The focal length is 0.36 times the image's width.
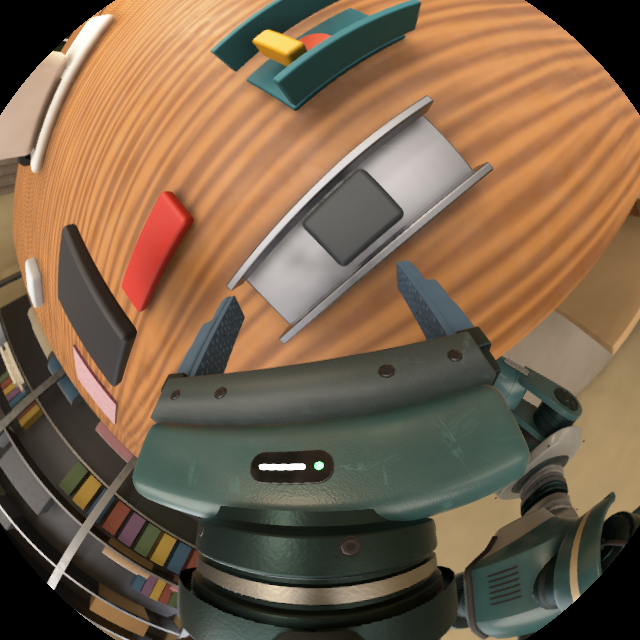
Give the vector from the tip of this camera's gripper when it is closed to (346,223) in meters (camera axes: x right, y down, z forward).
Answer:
(0.021, -0.044, -0.009)

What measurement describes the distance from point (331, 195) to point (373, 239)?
41 millimetres

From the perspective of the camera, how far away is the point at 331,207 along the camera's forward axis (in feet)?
0.456

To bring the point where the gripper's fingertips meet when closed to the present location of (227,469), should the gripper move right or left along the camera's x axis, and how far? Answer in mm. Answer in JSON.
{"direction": "left", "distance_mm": 19}

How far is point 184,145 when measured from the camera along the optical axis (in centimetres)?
18.1

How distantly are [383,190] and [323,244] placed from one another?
0.056 metres

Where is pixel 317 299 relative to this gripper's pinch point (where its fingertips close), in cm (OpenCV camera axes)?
(0.1, 0.0, 6.8)

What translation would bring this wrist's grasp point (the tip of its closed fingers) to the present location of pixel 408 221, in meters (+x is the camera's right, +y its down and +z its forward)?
(0.079, -0.065, 0.023)

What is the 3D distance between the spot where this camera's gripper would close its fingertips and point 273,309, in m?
0.107

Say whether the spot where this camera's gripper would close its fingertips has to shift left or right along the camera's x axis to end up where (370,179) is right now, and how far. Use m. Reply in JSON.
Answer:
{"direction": "right", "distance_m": 0.036}

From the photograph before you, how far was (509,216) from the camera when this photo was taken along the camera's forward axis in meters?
0.156

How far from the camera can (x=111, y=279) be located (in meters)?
0.285

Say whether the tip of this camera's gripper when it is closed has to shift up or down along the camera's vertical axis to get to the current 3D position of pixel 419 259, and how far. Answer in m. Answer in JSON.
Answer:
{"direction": "up", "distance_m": 0.037}

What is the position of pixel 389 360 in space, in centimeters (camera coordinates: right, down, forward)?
(2.0, 1.1, 6.2)

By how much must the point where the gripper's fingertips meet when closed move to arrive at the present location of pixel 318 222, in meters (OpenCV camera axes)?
(0.002, -0.046, -0.007)

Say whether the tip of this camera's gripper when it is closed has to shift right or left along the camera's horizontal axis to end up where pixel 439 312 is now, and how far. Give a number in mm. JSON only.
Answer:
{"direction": "right", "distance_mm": 56}

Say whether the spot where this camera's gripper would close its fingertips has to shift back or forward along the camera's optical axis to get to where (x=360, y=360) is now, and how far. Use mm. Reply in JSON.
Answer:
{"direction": "back", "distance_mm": 87}

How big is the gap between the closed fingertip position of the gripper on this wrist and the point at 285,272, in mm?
74

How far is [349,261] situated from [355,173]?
0.061 metres

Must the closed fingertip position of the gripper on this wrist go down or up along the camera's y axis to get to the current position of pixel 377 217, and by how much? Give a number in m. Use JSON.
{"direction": "up", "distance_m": 0.047}
